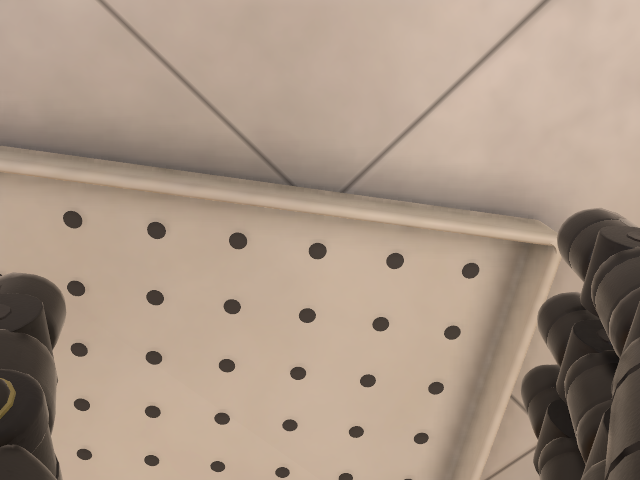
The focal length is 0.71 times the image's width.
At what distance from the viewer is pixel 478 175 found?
0.39 m

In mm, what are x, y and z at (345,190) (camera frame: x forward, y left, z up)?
(393, -22, 42)

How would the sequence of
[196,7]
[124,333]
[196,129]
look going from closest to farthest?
1. [196,7]
2. [196,129]
3. [124,333]

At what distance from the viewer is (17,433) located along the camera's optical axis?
0.09m

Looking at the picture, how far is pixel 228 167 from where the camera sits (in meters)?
0.38

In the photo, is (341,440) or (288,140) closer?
(288,140)

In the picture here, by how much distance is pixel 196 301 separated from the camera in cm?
42.2

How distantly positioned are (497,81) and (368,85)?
0.10 meters

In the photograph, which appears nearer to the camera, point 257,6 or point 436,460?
point 257,6

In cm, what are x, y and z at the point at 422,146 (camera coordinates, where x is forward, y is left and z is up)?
(38.0, -8.5, 7.7)

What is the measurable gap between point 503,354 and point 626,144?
0.687 ft

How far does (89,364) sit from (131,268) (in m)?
0.12

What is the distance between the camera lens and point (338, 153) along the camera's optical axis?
1.250 ft

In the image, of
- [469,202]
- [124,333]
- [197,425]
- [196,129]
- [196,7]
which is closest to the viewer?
[196,7]

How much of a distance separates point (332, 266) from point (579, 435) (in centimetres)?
30.7

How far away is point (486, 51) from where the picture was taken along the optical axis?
35.5 cm

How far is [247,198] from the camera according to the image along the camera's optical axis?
34.7 cm

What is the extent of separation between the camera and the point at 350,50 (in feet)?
1.16

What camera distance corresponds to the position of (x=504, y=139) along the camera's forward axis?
1.246 feet

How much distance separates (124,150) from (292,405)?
11.44 inches

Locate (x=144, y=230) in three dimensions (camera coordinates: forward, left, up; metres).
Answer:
(0.395, 0.151, 0.008)

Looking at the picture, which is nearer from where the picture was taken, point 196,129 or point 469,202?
point 196,129

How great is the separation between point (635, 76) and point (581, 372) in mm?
343
